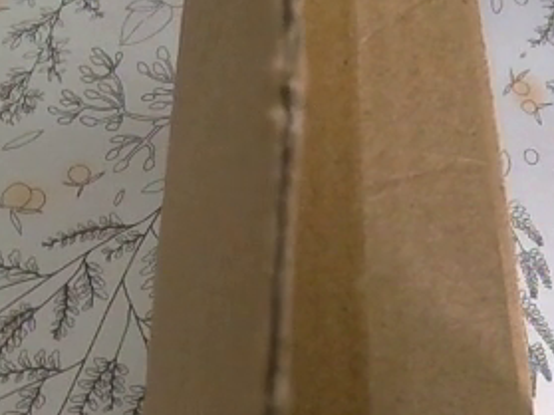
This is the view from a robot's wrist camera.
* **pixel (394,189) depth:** 85 mm
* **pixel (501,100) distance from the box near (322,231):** 224 mm
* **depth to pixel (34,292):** 233 mm
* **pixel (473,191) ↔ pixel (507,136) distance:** 202 mm
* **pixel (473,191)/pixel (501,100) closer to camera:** pixel (473,191)
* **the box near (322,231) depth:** 81 mm
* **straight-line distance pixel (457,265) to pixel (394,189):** 11 mm
